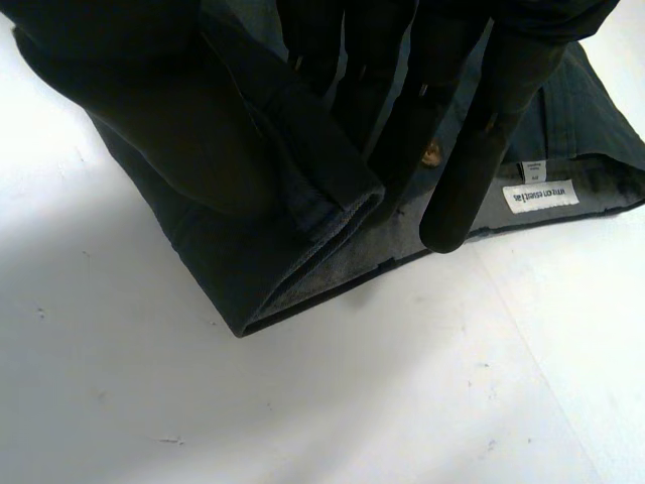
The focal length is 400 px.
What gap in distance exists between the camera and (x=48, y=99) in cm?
15.7

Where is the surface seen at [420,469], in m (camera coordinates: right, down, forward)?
(0.044, 0.100, 0.171)

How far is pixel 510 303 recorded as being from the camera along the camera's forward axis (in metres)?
0.210

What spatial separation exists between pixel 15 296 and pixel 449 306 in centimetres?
18.2

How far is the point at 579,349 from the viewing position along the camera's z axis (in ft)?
0.723

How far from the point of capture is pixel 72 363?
13.9cm

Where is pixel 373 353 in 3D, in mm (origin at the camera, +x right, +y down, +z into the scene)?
(24, 51, 177)

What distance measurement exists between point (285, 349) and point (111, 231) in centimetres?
8.3

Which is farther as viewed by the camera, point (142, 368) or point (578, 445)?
point (578, 445)

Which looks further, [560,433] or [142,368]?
[560,433]

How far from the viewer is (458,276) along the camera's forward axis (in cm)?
20.2

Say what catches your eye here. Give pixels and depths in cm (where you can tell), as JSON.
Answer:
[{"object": "waistband", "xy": [302, 217]}, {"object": "white label", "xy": [542, 195], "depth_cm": 24.1}]

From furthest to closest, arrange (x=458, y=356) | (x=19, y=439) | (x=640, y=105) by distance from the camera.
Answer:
(x=640, y=105), (x=458, y=356), (x=19, y=439)

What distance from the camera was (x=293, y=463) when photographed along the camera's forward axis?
0.155 metres

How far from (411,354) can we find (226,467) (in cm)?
9.1

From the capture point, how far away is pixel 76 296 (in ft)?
0.474

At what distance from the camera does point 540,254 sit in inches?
9.02
